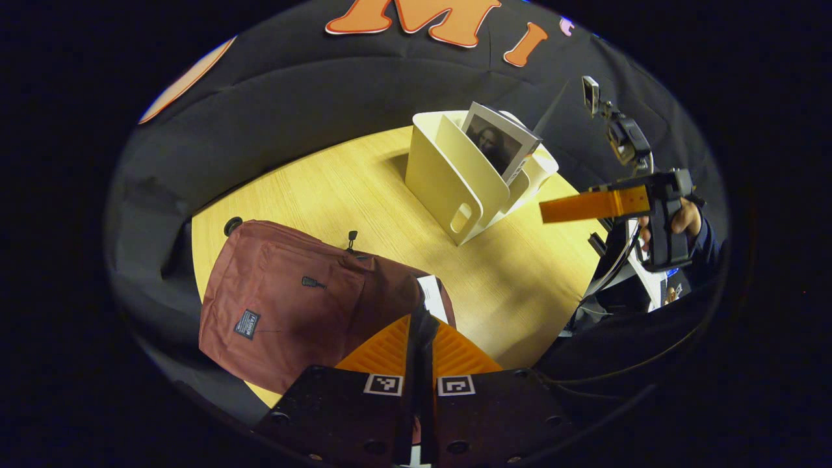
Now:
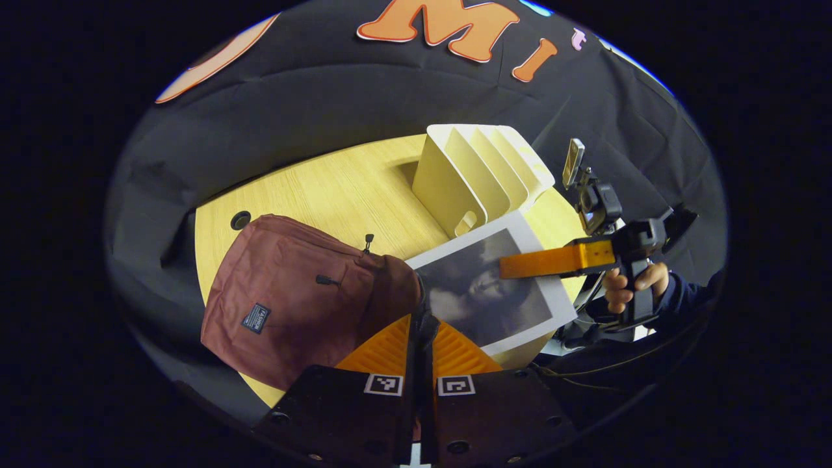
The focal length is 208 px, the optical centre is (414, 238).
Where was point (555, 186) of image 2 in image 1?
[559, 171]
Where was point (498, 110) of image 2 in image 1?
[494, 96]
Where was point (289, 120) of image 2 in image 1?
[270, 122]
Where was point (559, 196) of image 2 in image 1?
[564, 182]
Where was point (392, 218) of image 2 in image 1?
[384, 215]
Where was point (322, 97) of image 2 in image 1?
[301, 96]
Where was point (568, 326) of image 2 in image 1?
[579, 316]
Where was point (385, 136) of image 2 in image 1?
[375, 129]
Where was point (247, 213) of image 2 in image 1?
[239, 219]
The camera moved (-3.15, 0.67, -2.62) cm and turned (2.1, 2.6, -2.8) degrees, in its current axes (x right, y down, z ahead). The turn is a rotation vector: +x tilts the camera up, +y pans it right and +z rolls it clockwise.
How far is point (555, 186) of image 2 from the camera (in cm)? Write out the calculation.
Match in image 1: (559, 171)
Lens distortion: too large to triangulate
Depth ≈ 110.1 cm
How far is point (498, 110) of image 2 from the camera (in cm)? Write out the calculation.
Match in image 1: (494, 96)
Lens distortion: too large to triangulate
Depth ≈ 60.1 cm
